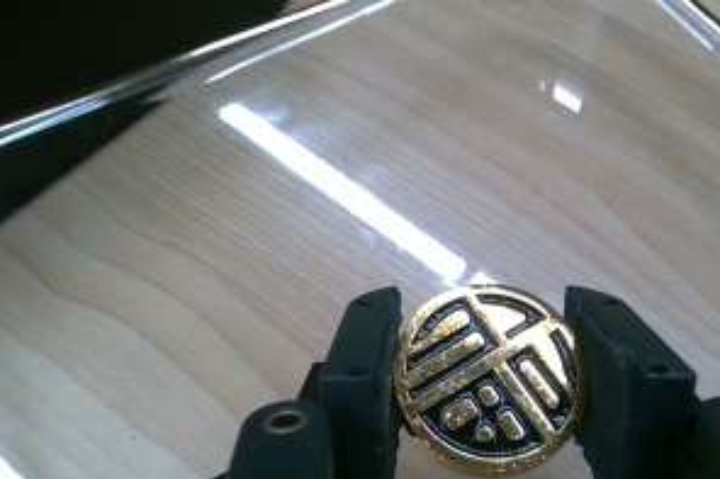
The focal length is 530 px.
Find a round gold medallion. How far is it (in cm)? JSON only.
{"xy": [490, 395], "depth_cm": 8.6}
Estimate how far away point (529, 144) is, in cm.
18.0
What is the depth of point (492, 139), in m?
0.181
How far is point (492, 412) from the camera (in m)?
0.085
